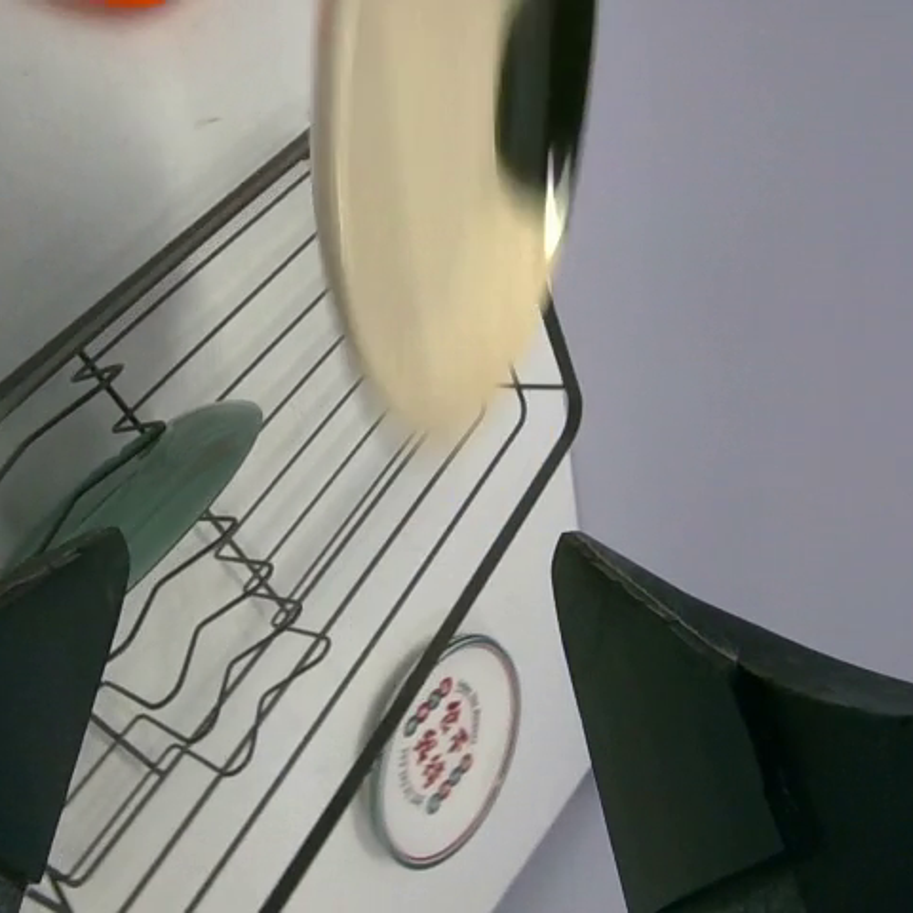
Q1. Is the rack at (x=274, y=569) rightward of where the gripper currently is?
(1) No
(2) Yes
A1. (1) No

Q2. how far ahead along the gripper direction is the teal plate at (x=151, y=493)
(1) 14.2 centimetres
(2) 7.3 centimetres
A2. (2) 7.3 centimetres

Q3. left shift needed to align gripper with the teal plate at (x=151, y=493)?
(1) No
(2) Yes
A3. (2) Yes

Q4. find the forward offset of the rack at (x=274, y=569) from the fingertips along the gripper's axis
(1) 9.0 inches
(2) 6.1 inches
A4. (2) 6.1 inches

